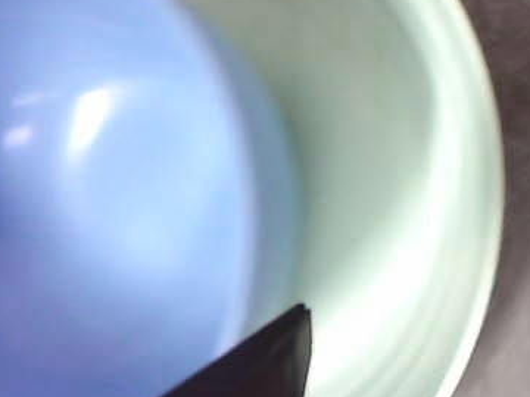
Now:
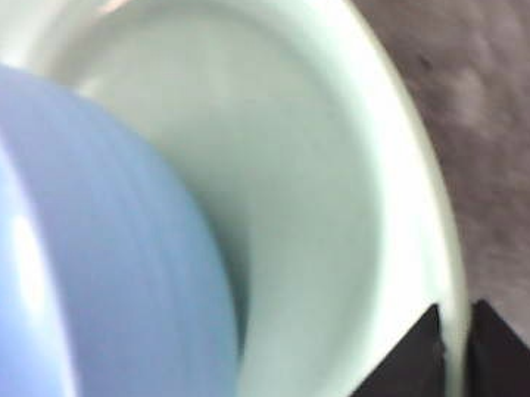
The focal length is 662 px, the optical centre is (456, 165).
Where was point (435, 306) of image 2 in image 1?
moved
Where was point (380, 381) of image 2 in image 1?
on the gripper
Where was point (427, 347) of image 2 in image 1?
on the gripper
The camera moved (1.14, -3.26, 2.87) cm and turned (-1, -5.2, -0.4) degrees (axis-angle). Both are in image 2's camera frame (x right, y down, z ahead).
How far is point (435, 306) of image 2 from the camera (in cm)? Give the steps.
In image 1: it moved, so can't triangulate
Estimated depth ≈ 11.8 cm
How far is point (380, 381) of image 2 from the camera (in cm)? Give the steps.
In image 1: it moves with the camera, so can't triangulate
Estimated depth ≈ 9.2 cm
